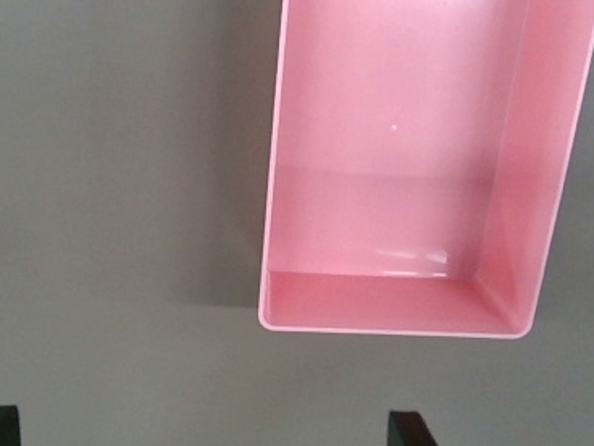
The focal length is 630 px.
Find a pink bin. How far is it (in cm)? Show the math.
Pixel: (435, 55)
Opposite edges: (272, 126), (570, 151)
Apparent size = √((570 - 272)² + (151 - 126)²) = 299 px
Actual size ≈ 25.2 cm
Depth = focal length × actual size / apparent size = 630 × 25.2 / 299 = 53.1 cm
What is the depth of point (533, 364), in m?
0.670
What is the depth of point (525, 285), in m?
0.549
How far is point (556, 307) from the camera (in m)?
0.650
